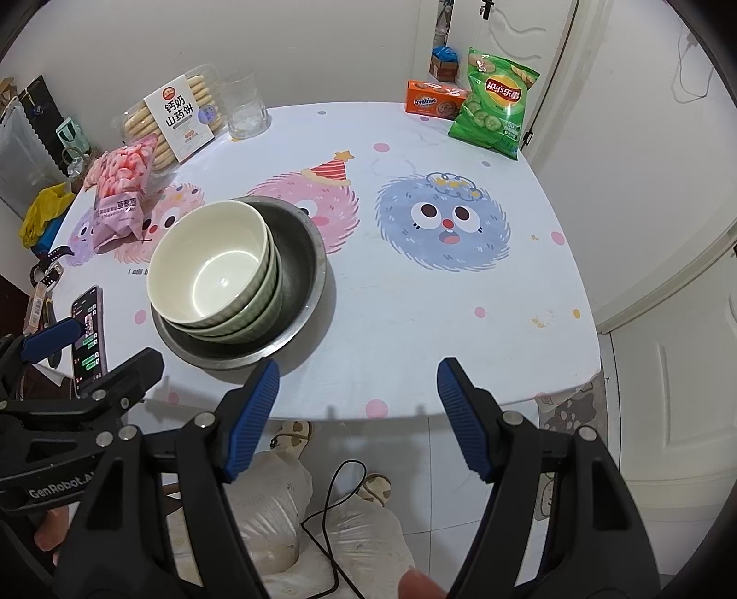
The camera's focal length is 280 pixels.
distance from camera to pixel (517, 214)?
34.1 centimetres
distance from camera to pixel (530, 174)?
38.2 centimetres
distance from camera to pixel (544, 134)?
103.9 centimetres
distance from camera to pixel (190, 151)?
39.2 centimetres
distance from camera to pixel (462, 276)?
29.8 centimetres
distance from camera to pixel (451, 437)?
82.7 centimetres
